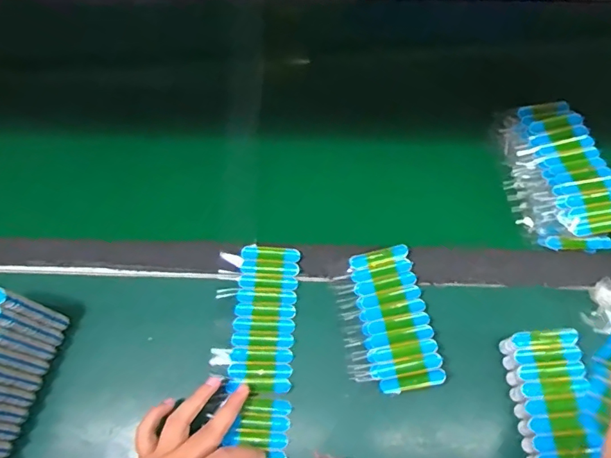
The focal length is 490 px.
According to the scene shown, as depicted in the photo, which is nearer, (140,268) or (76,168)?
(140,268)

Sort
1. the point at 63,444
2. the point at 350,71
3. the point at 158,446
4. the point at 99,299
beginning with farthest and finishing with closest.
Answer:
1. the point at 350,71
2. the point at 99,299
3. the point at 63,444
4. the point at 158,446

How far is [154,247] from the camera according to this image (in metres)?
0.559

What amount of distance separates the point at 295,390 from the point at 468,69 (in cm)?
75.2

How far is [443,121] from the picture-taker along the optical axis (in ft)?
3.298

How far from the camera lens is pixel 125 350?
51.2 centimetres

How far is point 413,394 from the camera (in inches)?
18.85

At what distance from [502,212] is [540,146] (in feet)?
0.285

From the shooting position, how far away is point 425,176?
57.7cm

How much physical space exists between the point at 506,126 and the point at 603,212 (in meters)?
0.150

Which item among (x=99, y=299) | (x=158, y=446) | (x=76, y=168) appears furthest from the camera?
(x=76, y=168)

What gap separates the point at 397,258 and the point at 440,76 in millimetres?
557

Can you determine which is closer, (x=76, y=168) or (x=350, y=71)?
(x=76, y=168)

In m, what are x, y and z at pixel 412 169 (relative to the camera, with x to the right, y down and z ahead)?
(0.127, -0.069, 0.578)

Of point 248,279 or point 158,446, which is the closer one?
point 158,446

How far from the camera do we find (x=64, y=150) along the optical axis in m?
0.768

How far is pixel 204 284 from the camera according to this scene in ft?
1.741

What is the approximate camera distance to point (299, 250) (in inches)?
21.46

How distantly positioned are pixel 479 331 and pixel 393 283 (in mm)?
102

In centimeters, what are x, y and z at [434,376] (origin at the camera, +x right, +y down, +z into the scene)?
(12.5, 14.2, 46.2)

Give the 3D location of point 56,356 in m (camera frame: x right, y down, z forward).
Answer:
(-0.251, 0.130, 0.513)

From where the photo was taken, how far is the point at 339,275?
53.2 centimetres

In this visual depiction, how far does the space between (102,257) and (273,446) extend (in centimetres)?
27.6
